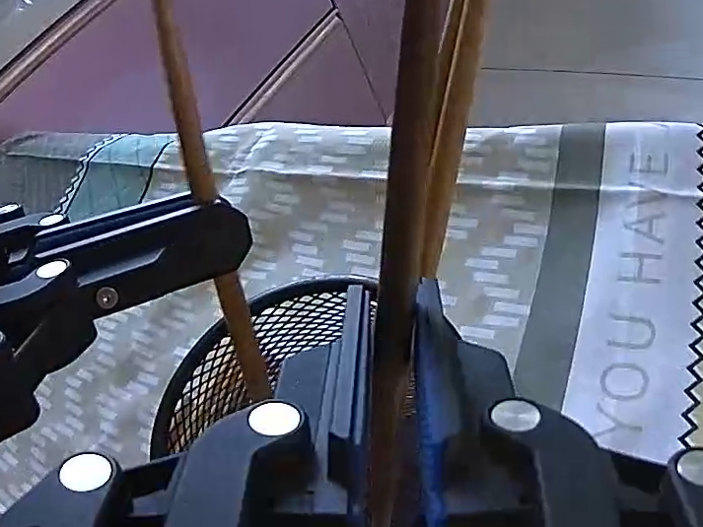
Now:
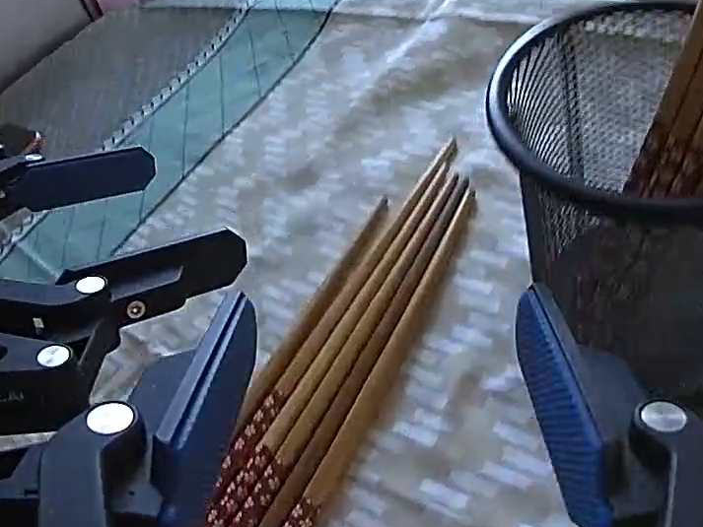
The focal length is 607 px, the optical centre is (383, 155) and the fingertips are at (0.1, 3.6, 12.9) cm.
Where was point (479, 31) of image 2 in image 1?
[278, 188]
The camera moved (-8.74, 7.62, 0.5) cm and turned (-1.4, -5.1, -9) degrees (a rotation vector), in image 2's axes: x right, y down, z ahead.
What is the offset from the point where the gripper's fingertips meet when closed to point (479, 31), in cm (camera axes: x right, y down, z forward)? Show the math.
Same point in image 1: (278, 188)
Lens distortion: small
Without the rotation = (278, 188) rotated by (1.4, 5.1, 9) degrees = (330, 160)
Shift in x = 330 − 479 = -149 px
Pixels from centre = 330 − 383 = -53 px
Depth = (focal length × move right − pixels from centre × move ahead) / shift = (607 × (-8.74) − (-53) × 0.5) / (-149) = (-5305.18 − (-26.5)) / (-149) = -5278.68 / (-149) = 35.4 cm
Right of the camera ≈ 5.8 cm
Down from the camera ≈ -7.4 cm
From the fingertips = (right, down, depth) − fingertips = (5.8, -7.4, 35.4) − (0.1, 3.6, 12.9) = (5.7, -11.0, 22.5) cm
Between the fingers? no
